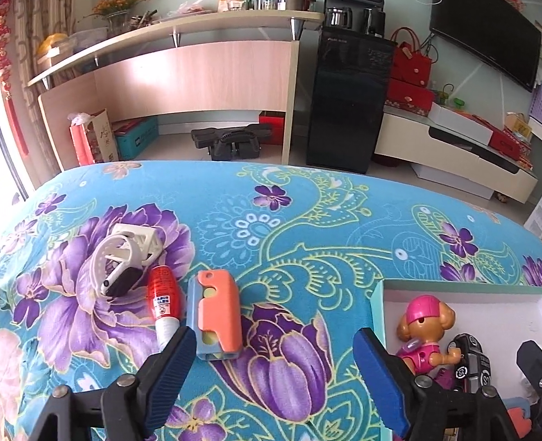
- front-most of the stand seen at x=120, y=259, the flowery tablecloth seen at x=268, y=218: the stand
- camera depth of the point at x=276, y=142: 132.3 cm
- the point at x=339, y=136 depth estimate: 112.4 cm
- less depth (the point at x=227, y=199 vs the point at x=216, y=248): the point at x=216, y=248
- distance to the point at x=380, y=197 minus distance to the point at x=375, y=254: 6.8 cm
- the point at x=455, y=127 z distance from camera: 102.2 cm
